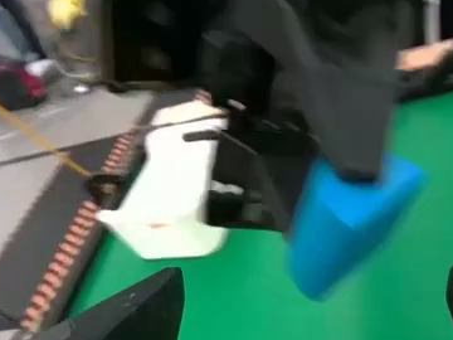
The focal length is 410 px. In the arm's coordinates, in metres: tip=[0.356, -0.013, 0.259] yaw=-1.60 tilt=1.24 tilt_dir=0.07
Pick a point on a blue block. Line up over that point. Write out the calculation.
Blue block: at (350, 222)
Going straight down, the gripper lands at: (322, 290)
Error right in the picture ≈ 0.011 m
Error up in the picture ≈ -0.006 m (measured in the arm's xy plane; from this camera angle, the point appears above the landing spot)
Picture right, in the arm's axes = (cos(yaw), sin(yaw)) = (cos(-1.60), sin(-1.60)) = (-0.029, -1.000)
Picture up, in the arm's axes = (-sin(yaw), cos(yaw)) = (1.000, -0.029)
Move = error right × picture right + error up × picture up = 0.011 × (-0.029, -1.000) + (-0.006) × (1.000, -0.029) = (-0.006, -0.011) m
New position = tip + move = (0.356, -0.013) + (-0.006, -0.011) = (0.350, -0.024) m
Distance to move = √((-0.006)² + (-0.011)²) = 0.013 m
Already lined up (within 0.02 m)? 0.013 < 0.02, so yes
